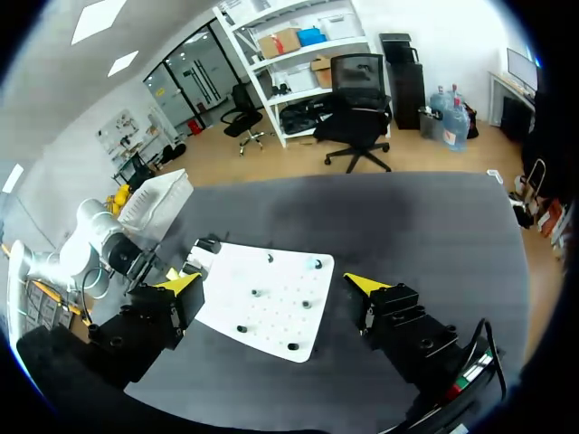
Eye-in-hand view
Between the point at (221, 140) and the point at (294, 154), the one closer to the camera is the point at (294, 154).
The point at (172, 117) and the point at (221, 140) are 2.18 m apart.
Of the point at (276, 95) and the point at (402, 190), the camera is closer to the point at (402, 190).
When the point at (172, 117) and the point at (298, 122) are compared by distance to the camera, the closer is the point at (298, 122).
